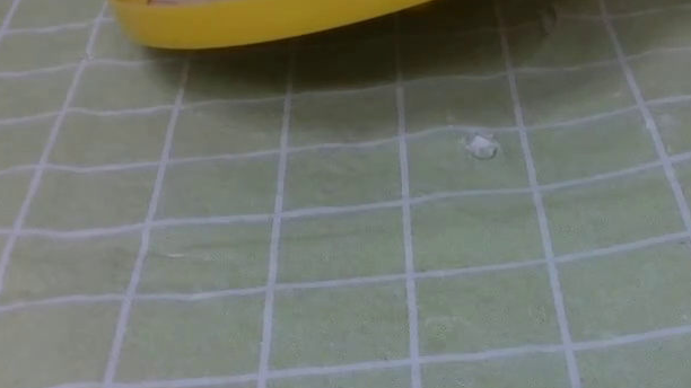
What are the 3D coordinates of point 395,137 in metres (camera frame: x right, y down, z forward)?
(0.020, -0.023, 0.409)

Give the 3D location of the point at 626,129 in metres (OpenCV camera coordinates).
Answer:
(0.109, -0.025, 0.391)

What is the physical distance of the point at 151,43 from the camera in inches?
16.18

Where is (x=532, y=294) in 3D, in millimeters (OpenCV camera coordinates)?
(61, 33, 329)

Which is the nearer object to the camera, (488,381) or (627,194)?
(488,381)

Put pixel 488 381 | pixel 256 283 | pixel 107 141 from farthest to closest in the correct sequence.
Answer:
pixel 107 141 > pixel 256 283 > pixel 488 381

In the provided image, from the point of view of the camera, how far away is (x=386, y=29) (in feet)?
1.558

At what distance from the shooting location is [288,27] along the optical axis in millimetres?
369

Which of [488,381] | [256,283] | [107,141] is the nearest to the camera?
[488,381]

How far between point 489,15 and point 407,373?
0.219m

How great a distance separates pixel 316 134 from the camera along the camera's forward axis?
416mm

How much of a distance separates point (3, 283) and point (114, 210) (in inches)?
1.90

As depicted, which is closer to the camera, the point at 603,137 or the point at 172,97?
the point at 603,137

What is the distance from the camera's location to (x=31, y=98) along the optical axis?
1.524ft

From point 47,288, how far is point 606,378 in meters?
0.194

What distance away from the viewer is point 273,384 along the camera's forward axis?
1.035 ft

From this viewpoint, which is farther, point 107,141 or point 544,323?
point 107,141

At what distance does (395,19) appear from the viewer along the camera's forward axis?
18.95 inches

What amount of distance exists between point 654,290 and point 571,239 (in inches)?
1.44

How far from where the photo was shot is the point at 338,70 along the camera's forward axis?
0.452 metres

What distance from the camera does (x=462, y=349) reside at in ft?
1.035

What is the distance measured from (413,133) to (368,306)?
0.097 m

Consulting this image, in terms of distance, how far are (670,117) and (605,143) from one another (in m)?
0.030
